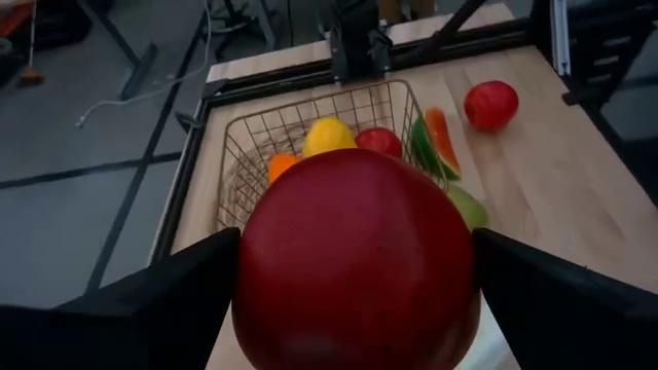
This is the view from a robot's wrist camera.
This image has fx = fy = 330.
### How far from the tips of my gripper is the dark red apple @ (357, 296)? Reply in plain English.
The distance from the fingertips to the dark red apple @ (357, 296) is 3.3 cm.

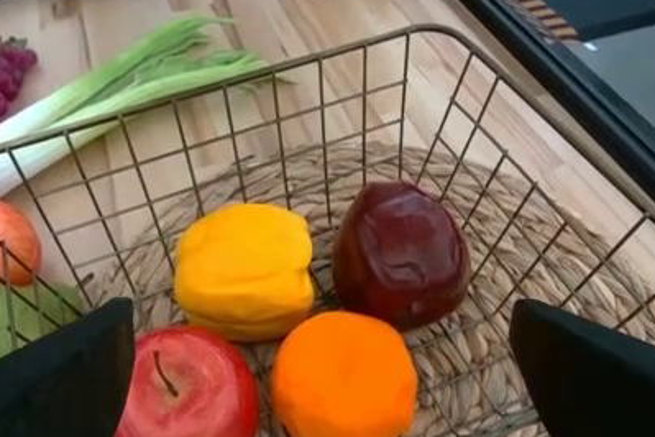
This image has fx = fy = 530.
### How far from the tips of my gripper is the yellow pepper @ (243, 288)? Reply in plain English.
The distance from the fingertips to the yellow pepper @ (243, 288) is 17.5 cm.

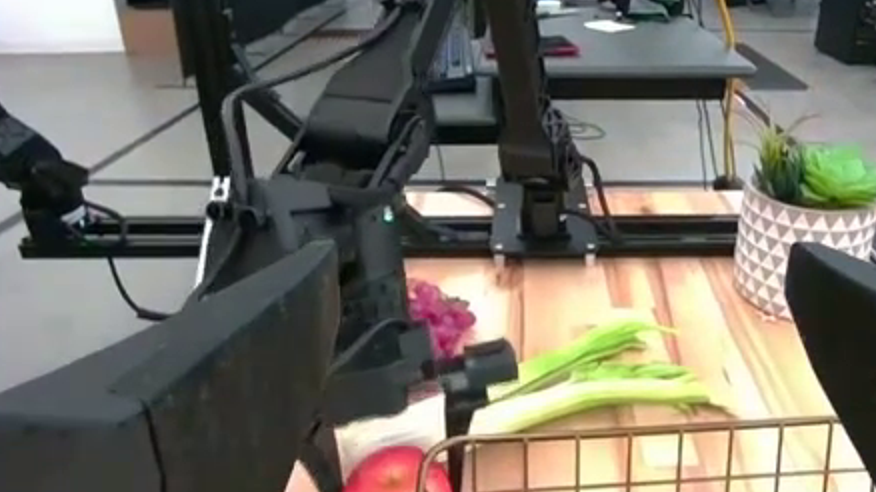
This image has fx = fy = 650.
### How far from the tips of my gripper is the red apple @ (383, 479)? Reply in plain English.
The distance from the fingertips to the red apple @ (383, 479) is 35.8 cm.

